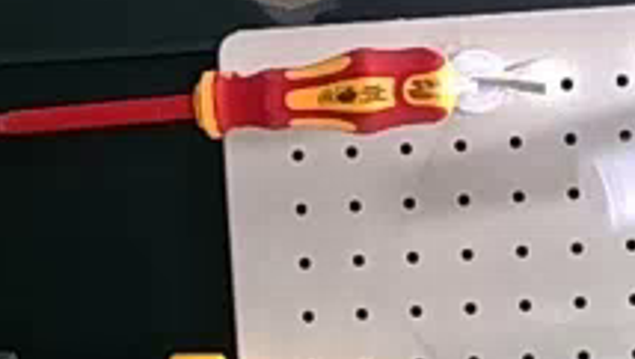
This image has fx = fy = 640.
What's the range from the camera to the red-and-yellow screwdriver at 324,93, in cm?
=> 24.0 cm
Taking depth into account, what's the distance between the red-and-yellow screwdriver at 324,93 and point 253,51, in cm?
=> 10.6 cm
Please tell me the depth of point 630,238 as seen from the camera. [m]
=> 0.338 m
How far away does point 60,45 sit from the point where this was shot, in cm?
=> 38.8 cm
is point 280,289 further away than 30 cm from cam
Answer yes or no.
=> Yes
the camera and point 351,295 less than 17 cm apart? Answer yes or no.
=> No
